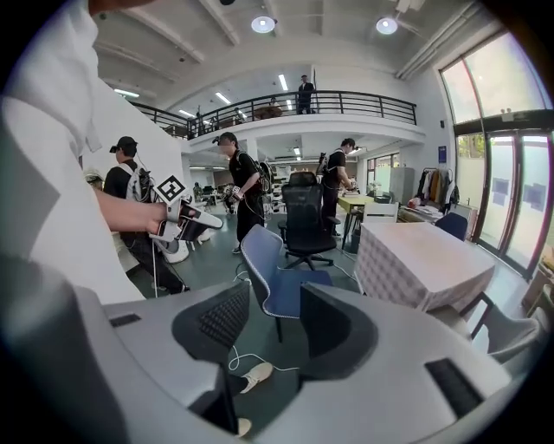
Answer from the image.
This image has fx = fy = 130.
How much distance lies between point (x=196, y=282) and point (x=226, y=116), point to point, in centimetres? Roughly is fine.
509
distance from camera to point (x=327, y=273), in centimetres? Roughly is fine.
88
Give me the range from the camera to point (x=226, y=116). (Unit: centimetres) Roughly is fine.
377
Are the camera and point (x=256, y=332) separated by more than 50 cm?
Yes.
